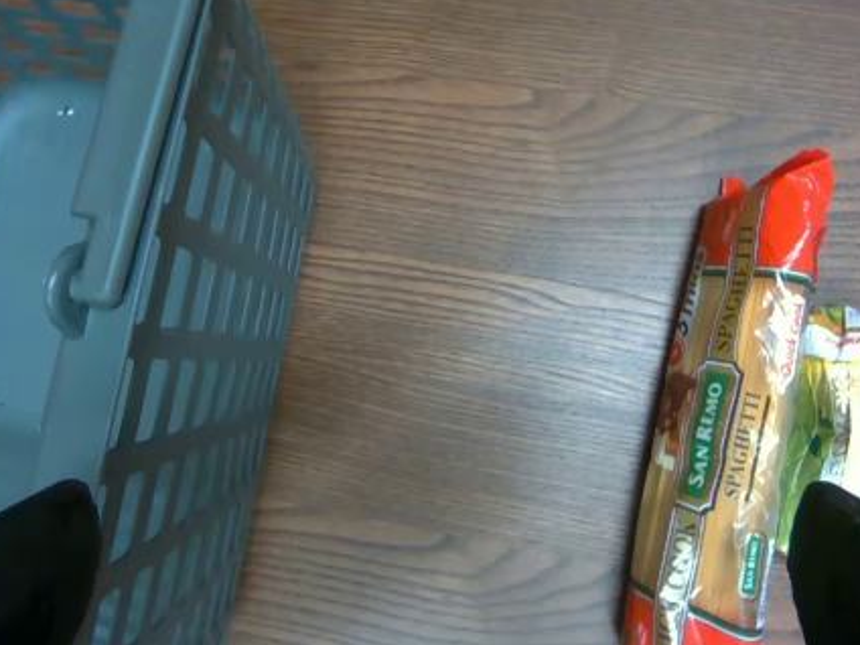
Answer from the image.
The lateral shift required before the jaws line up with the green packet is 21.7 centimetres to the right.
Taken left-right from the claw, the grey basket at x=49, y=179 is located 26.1 centimetres to the left.
Along the gripper's pointing direction, the green packet lies ahead of the fingertips by 22.6 centimetres.
For the fingertips to be even with the grey basket, the arm must advance 35.9 centimetres.
